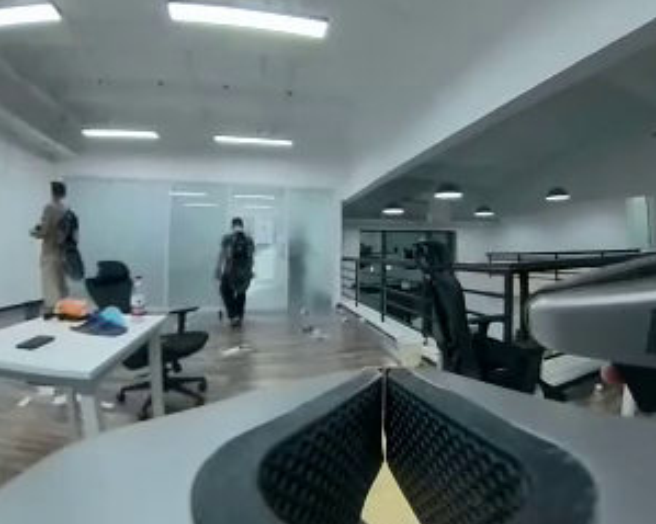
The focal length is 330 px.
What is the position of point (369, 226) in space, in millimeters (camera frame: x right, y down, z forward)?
(777, -655, 6179)

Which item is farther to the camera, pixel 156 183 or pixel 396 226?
pixel 396 226

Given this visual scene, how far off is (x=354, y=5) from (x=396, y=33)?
69.7 centimetres

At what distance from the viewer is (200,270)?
576.1cm

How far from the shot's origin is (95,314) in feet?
5.037

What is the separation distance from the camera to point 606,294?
100 millimetres

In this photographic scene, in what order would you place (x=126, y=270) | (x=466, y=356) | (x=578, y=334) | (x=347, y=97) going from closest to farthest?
(x=578, y=334) < (x=466, y=356) < (x=126, y=270) < (x=347, y=97)

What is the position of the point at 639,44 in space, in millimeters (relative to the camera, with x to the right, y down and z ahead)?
(1592, -1082, 1017)

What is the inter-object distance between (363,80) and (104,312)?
4.487 metres

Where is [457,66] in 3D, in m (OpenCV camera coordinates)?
(1.123, -1.728, 2.460)

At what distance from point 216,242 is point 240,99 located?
2.503 metres

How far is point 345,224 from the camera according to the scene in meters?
6.168

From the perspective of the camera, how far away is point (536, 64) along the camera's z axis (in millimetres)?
1598

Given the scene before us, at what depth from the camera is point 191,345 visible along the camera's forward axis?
2347mm

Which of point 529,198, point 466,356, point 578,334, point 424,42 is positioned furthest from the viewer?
point 529,198

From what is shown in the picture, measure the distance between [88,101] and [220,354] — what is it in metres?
4.986

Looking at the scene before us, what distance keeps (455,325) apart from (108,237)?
233.84 inches

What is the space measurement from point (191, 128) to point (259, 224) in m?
2.138

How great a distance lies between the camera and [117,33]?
10.704ft

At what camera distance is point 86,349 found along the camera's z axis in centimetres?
109.3

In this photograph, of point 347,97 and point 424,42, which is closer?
point 424,42

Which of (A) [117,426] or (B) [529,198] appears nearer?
(A) [117,426]

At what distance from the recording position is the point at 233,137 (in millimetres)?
4973
